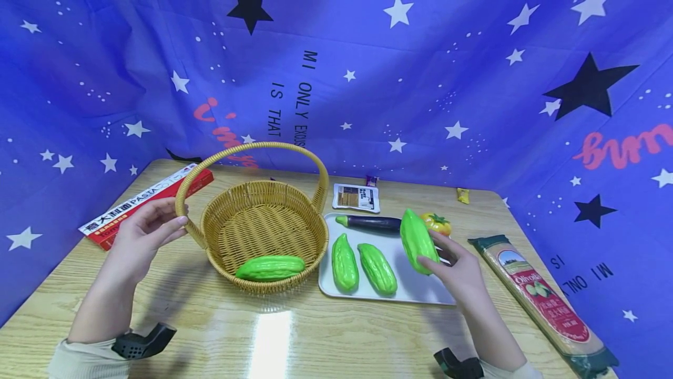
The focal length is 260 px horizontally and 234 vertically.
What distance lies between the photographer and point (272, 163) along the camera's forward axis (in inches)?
27.92

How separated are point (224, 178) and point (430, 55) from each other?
0.575 meters

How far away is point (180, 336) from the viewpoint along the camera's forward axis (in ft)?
1.357

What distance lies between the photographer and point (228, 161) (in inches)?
29.58

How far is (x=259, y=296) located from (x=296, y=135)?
379 mm

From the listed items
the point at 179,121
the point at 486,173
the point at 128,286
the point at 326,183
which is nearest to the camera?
the point at 128,286

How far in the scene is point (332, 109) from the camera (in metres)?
0.534

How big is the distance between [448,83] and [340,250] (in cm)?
41.9

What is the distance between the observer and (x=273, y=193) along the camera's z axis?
0.619 metres

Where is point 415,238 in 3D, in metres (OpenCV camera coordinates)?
(0.154, 0.094, 0.442)

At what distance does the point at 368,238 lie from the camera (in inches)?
22.99

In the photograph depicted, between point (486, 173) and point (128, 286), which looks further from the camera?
point (486, 173)

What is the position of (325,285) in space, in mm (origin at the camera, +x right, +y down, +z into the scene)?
(0, 204, 495)

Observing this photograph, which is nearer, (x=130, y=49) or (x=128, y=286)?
(x=128, y=286)

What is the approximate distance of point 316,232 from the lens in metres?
0.566

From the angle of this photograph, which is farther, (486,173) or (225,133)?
(486,173)

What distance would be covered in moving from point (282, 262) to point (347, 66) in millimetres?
408

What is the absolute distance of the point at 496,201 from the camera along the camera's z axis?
753 mm

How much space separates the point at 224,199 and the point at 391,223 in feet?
1.229

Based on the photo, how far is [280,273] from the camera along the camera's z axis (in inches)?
18.31

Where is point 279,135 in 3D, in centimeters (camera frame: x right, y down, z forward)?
(-10.3, -13.4, 58.1)

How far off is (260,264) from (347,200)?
294 millimetres

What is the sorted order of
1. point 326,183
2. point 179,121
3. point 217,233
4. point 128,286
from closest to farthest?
point 128,286 < point 326,183 < point 217,233 < point 179,121
